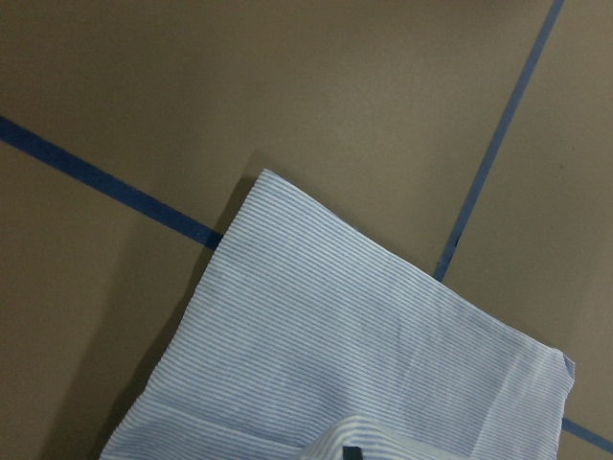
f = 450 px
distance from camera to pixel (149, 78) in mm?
233 millimetres
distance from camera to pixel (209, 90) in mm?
246 millimetres
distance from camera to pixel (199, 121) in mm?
245 millimetres
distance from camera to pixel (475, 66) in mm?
323 millimetres
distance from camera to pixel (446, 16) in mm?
310 millimetres
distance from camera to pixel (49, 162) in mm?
216 millimetres
